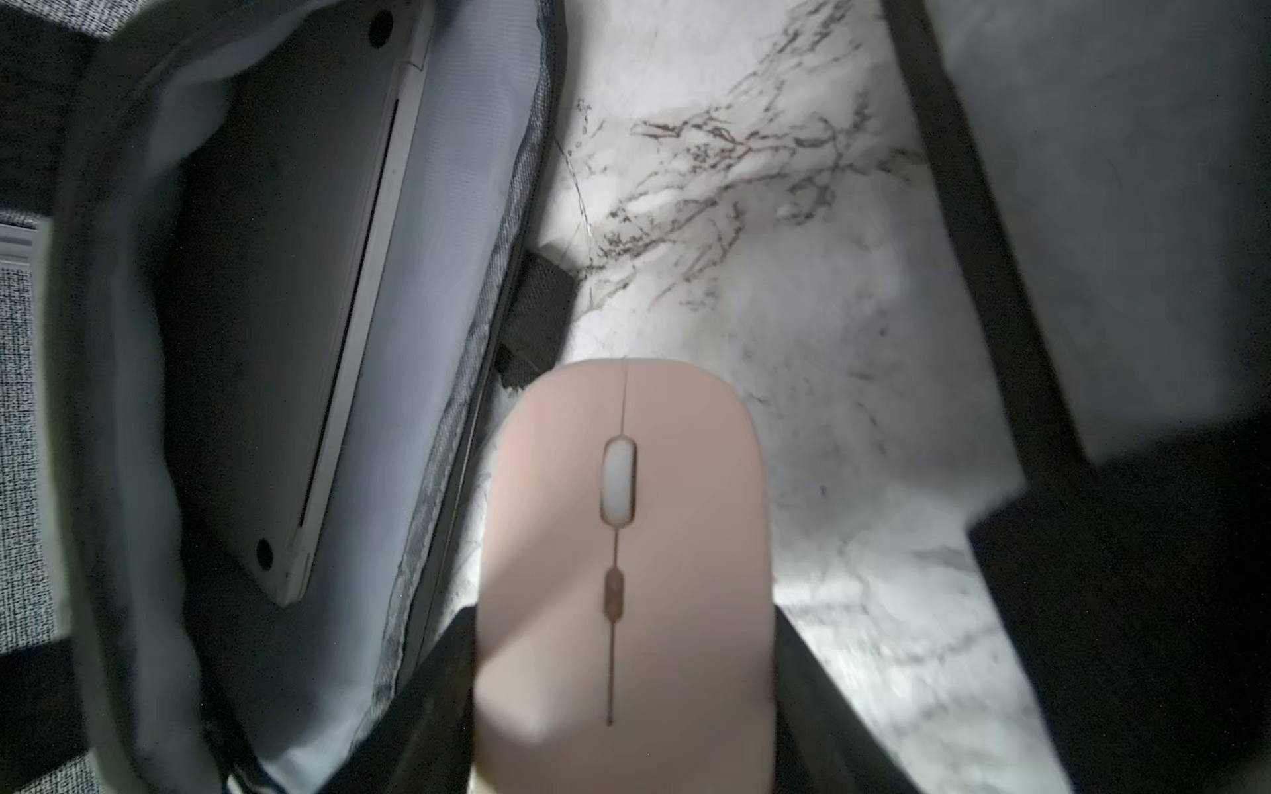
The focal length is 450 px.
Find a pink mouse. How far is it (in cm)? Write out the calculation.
Pixel: (623, 550)
Edge pixels: (480, 575), (771, 575)
Size in pixels = 771 - 480 = 291 px
Real size ≈ 5.3 cm
Depth = focal length · real size / size in pixels = 450 · 5.3 / 291 = 8.2 cm
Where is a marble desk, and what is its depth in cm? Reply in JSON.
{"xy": [792, 275], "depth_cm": 13.8}
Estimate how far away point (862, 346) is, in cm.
12.9
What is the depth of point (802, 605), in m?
0.139
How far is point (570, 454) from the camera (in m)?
0.087
